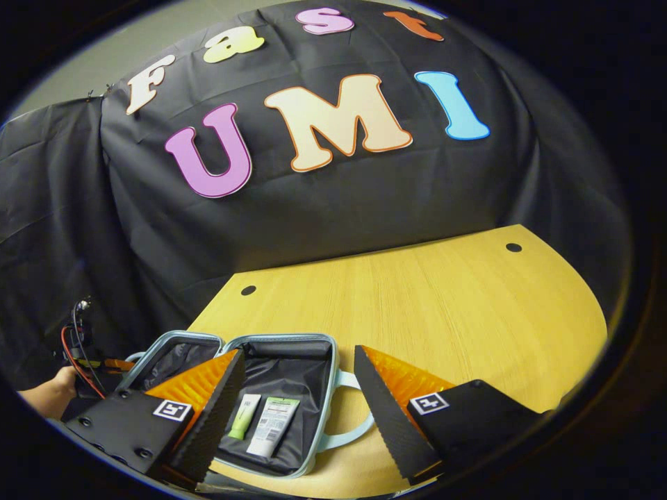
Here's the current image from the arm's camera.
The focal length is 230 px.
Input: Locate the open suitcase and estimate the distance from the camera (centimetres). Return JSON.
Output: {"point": [281, 389], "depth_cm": 34}
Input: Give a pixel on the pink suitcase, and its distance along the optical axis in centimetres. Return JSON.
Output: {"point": null, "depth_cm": null}
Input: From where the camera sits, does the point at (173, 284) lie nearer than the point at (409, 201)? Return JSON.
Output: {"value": false}
